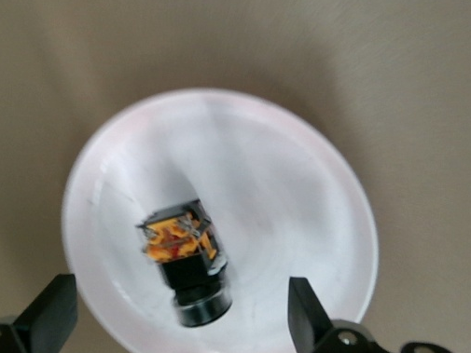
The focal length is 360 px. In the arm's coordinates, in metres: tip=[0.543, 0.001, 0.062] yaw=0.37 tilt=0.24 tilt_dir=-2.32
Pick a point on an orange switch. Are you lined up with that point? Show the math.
Orange switch: at (186, 260)
Going straight down, the gripper lands at: (200, 255)
Error right in the image ≈ -0.007 m
Error up in the image ≈ -0.004 m
Image right, in the arm's axes = (cos(yaw), sin(yaw)) = (cos(0.37), sin(0.37)) = (0.932, 0.362)
Image up, in the arm's axes = (-sin(yaw), cos(yaw)) = (-0.362, 0.932)
Move = error right * image right + error up * image up = -0.007 * (0.932, 0.362) + (-0.004) * (-0.362, 0.932) = (-0.005, -0.006) m
Goal = tip + move = (0.543, 0.001) + (-0.005, -0.006) = (0.538, -0.005) m
Length of the move = sqrt((-0.005)^2 + (-0.006)^2) = 0.008 m
Lined up (within 0.02 m)? 0.008 < 0.02, so yes
